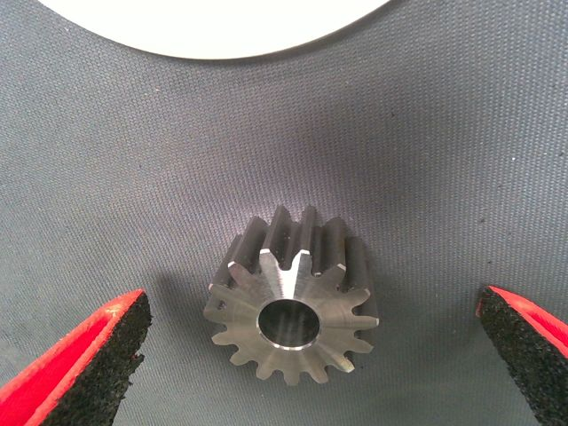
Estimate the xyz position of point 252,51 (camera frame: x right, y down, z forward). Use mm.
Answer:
(-8, -38, 77)

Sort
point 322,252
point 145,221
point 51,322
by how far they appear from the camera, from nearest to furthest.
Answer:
point 322,252
point 145,221
point 51,322

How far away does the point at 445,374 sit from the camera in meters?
0.116

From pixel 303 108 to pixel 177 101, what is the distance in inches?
1.28

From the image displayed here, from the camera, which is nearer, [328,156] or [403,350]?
[328,156]

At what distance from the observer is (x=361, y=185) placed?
0.298 ft

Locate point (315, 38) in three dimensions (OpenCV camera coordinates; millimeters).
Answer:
(6, -40, 75)

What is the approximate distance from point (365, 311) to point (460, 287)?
0.127 feet

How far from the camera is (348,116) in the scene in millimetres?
84

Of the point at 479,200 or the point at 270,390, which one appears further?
the point at 270,390

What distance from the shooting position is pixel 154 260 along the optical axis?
109mm

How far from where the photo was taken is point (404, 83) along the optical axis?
79mm

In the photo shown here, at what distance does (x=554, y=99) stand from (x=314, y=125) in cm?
5.5

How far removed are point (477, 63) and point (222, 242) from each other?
8.0cm

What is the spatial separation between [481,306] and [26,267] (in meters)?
0.149

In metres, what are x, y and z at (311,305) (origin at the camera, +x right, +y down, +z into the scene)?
(0.006, 0.020, 0.079)

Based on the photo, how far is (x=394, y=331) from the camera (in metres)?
0.110

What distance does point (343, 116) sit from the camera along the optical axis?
84 millimetres

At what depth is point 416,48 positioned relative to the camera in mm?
76

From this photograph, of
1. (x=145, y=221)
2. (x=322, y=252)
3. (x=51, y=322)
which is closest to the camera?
(x=322, y=252)

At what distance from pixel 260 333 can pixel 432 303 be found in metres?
0.055

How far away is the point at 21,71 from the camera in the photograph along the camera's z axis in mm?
88

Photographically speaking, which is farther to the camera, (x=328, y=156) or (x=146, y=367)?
(x=146, y=367)
